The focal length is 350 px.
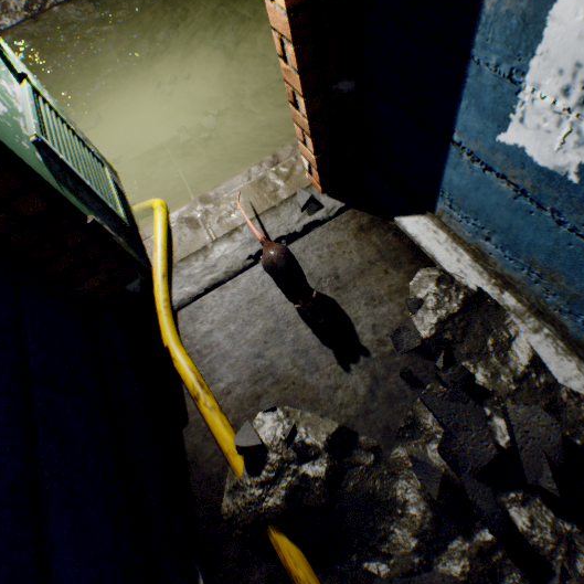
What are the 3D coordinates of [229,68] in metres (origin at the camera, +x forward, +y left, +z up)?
(3.65, 0.68, 2.40)

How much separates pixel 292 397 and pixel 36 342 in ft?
3.38

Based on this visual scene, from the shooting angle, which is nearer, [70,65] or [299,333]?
[299,333]

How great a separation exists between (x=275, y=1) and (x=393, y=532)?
6.38 feet

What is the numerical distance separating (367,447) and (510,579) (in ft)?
1.84

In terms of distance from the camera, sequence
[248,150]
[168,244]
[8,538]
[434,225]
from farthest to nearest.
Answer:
1. [248,150]
2. [168,244]
3. [434,225]
4. [8,538]

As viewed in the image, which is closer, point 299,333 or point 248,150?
point 299,333

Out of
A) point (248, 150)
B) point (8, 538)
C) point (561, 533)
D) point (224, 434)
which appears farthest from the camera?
point (248, 150)

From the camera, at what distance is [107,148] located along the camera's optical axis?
3452 millimetres

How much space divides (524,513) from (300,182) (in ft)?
5.92

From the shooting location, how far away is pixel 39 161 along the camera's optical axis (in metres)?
1.35

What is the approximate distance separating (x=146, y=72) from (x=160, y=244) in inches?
124

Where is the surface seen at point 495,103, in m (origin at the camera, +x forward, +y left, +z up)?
(1.01, -0.60, 0.56)

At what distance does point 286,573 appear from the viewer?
135cm

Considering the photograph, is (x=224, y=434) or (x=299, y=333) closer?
(x=224, y=434)

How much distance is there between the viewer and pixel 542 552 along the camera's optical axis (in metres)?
1.18

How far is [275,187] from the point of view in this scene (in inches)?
84.0

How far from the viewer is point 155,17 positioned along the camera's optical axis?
415cm

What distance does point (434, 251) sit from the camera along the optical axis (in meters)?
1.70

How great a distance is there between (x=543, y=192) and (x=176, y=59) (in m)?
4.34

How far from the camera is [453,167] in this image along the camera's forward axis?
1347 millimetres

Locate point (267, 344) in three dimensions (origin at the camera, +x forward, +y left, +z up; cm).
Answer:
(173, 12, -25)

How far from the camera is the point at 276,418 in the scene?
1.54m
